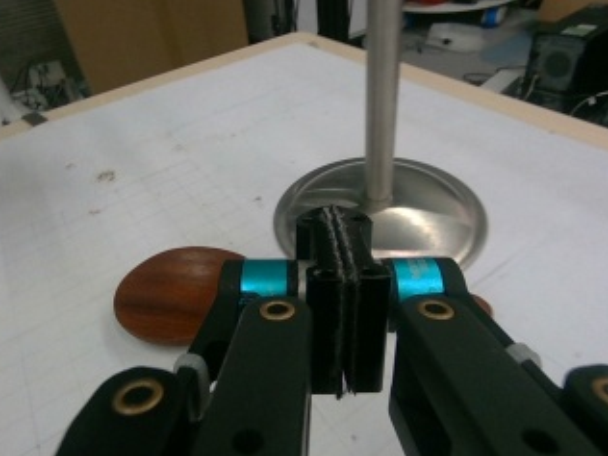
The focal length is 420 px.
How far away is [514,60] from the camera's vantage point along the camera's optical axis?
226.6 centimetres

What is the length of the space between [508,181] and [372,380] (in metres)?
0.289

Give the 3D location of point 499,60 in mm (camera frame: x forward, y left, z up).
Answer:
(2287, -1049, 902)

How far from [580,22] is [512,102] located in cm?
143.3

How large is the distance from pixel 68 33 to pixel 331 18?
1.081 metres

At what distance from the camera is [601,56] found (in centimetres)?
145.9

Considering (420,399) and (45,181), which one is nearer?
(420,399)

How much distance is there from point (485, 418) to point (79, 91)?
260.7 cm

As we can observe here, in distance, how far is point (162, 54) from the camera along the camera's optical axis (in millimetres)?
1868

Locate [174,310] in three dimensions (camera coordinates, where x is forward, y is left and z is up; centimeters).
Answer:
(24.3, 7.6, -4.9)

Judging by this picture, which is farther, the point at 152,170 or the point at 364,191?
the point at 152,170

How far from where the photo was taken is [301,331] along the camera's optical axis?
0.202ft

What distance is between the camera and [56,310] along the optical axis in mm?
260

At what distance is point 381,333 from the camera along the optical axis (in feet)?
0.249

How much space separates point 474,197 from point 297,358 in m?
0.282

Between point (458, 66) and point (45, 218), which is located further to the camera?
point (458, 66)

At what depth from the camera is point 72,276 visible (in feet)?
0.928

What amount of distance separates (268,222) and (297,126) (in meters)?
0.150

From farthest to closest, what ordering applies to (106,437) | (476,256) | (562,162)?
(562,162) → (476,256) → (106,437)

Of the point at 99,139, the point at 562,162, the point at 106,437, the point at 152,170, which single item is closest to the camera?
the point at 106,437

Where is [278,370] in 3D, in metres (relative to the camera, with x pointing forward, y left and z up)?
(0.054, 0.003, -0.018)

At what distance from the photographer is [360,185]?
327mm

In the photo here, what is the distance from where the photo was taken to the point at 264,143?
40.2 cm
